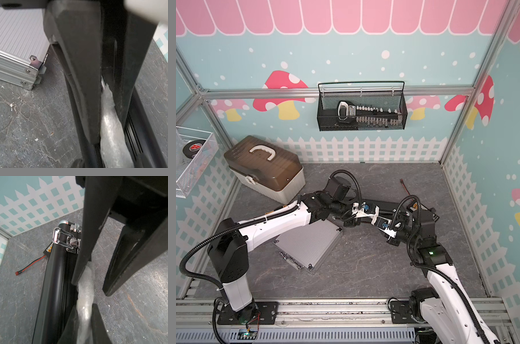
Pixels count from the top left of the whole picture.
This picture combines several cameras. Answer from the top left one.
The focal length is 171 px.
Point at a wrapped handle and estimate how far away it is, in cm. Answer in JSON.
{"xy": [118, 165], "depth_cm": 9.3}
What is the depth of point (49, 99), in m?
0.31
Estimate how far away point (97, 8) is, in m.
0.07
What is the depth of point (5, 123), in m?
0.25
